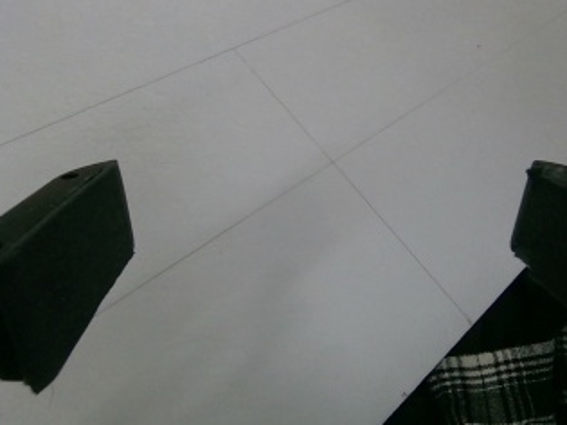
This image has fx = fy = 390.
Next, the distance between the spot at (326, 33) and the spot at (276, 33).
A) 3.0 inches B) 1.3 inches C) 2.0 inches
B
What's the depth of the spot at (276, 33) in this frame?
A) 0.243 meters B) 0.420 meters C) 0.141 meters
A
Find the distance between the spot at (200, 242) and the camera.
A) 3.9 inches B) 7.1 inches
B
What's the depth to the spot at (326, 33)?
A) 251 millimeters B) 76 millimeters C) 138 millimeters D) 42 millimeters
A
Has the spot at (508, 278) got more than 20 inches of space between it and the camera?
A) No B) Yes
A
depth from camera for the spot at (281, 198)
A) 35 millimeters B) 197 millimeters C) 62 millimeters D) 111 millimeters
B
